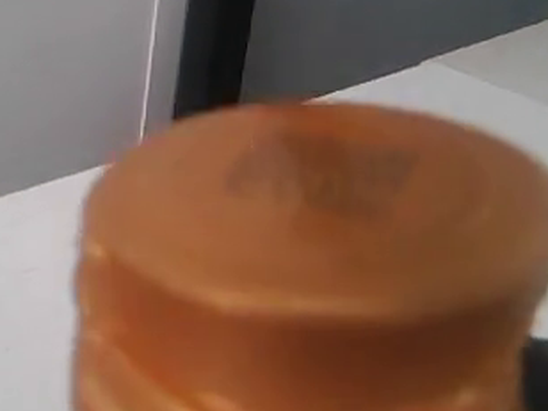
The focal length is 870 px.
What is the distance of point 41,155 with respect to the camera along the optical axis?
1047mm

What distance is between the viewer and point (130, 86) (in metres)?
1.105

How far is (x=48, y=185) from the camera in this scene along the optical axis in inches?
21.27

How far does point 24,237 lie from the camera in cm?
49.1

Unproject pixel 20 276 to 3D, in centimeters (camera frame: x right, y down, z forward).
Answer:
(-13.5, 3.8, 45.8)

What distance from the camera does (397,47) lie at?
1.481 metres

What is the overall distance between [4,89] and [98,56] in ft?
0.439

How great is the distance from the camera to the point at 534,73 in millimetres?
876

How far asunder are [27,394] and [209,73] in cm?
85.9

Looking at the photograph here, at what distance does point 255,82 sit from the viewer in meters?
1.250

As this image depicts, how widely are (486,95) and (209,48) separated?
0.480 m

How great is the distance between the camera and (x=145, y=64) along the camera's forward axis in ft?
3.632

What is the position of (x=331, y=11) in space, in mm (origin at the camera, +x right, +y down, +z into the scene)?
(85, -286, 1303)

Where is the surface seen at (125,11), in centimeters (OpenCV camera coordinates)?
(-17.9, -23.5, 104.0)

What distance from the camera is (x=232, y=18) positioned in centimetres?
115.4

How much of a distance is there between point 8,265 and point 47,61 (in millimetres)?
571
